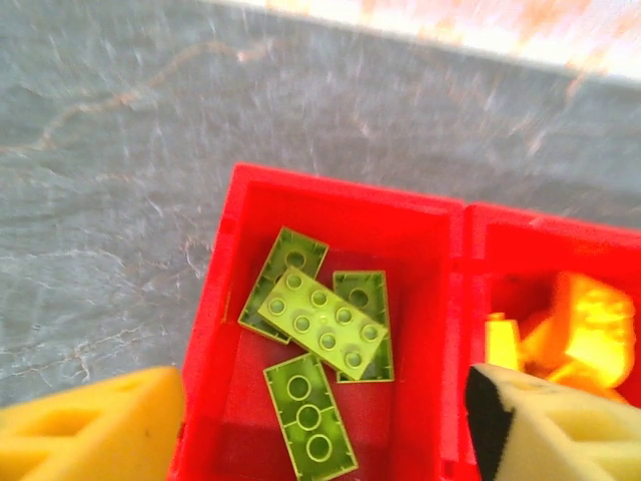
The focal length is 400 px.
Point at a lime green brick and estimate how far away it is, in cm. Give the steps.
Position in the image: (322, 453)
Opposite edges: (282, 430), (336, 409)
Size in the image = sqrt((336 - 282)**2 + (430 - 409)**2) = 58 px
Real size ~ 3.1 cm
Distance from the camera = focal length * real size / size in the image = 400 * 3.1 / 58 = 21.4 cm
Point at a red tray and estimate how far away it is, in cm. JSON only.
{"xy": [459, 263], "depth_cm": 19.2}
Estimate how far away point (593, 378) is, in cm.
20.5
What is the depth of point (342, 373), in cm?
21.2
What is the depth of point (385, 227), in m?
0.221
